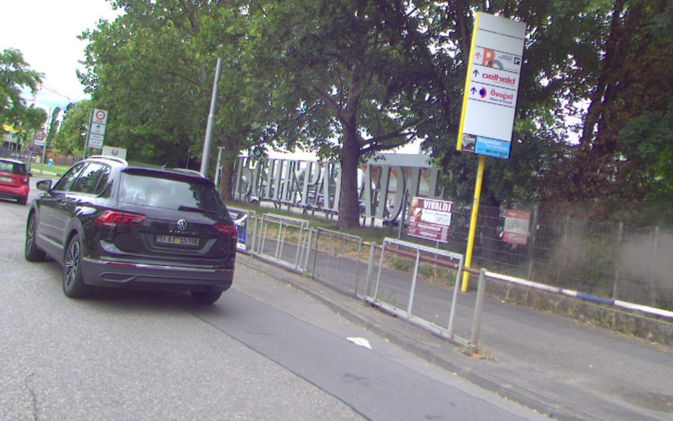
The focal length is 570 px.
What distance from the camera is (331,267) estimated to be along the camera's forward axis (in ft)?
41.5

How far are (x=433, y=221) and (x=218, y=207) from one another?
22.3 ft

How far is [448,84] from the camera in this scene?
44.2 feet

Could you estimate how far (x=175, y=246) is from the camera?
6230 millimetres

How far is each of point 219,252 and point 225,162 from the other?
24.6 m

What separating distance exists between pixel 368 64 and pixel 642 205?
685 cm

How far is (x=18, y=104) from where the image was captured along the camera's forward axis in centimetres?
6293

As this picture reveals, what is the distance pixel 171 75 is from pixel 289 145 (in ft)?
21.7

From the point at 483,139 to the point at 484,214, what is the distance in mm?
3416

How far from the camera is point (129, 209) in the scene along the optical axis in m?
6.05

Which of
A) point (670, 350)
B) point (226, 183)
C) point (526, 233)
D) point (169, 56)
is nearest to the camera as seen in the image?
point (670, 350)

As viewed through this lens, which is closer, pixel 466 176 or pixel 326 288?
pixel 326 288

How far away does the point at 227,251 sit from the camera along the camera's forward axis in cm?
661

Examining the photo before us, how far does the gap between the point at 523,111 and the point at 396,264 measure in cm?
430

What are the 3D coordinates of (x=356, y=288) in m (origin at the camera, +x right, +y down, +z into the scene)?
(0.32, 1.18, 9.10)

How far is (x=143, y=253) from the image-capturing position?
19.6ft

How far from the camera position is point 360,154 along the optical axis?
19731 mm

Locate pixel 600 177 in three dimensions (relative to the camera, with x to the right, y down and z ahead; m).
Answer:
(5.29, -0.65, 11.44)

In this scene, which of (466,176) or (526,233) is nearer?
(526,233)

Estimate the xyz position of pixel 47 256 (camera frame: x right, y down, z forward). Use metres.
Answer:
(-4.17, 0.64, 8.35)

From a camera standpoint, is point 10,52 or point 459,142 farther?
point 10,52

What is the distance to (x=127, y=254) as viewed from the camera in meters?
5.95

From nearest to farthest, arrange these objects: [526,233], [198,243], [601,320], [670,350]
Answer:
[198,243], [670,350], [601,320], [526,233]
